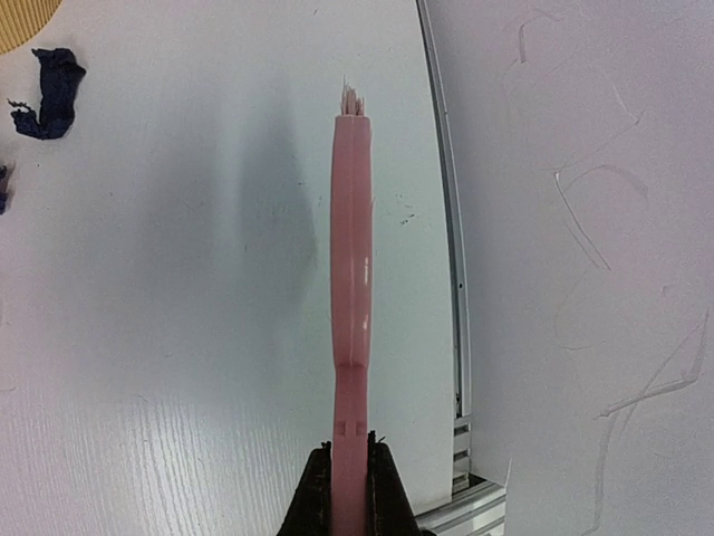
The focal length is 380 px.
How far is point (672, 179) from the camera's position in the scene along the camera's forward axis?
7.85 inches

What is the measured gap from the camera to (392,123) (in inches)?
13.96

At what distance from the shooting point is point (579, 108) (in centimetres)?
26.4

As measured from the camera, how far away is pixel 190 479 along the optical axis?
9.27 inches

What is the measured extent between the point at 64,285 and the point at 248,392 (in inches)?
6.09

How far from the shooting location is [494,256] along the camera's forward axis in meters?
0.355

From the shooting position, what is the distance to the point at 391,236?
0.337 metres

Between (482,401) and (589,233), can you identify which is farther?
(482,401)

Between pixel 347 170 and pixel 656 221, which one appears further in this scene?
pixel 656 221

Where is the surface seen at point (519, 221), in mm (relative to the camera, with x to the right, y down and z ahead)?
(156, -43, 327)

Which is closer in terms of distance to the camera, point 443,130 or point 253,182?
point 253,182

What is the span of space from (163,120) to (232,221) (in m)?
0.100

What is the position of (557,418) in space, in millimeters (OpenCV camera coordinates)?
(182, 131, 285)

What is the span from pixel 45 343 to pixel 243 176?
194mm

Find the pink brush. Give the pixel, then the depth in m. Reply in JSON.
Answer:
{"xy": [353, 256], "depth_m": 0.087}

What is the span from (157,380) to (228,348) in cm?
5.7

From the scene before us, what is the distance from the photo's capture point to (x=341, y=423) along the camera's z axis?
0.085 m

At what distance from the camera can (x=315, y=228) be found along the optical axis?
0.306 meters
